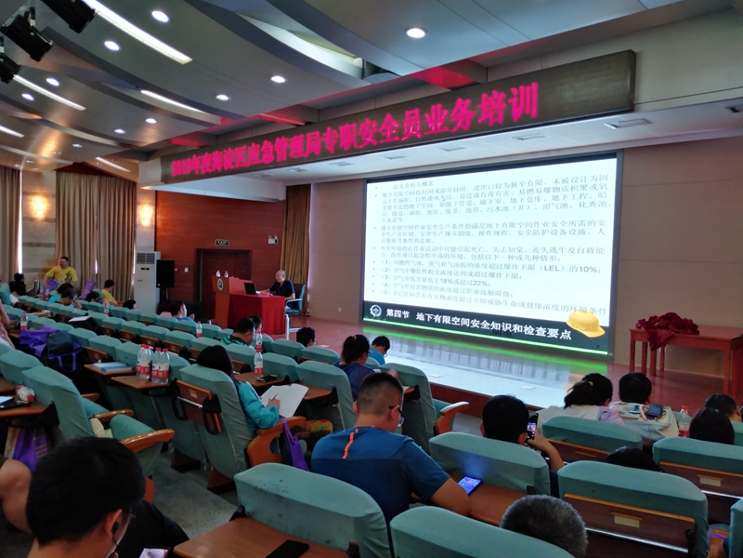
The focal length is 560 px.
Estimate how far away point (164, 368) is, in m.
3.723
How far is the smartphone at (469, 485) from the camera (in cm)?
225.5
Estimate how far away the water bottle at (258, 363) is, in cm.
458.6
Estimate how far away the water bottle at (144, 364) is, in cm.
390.0
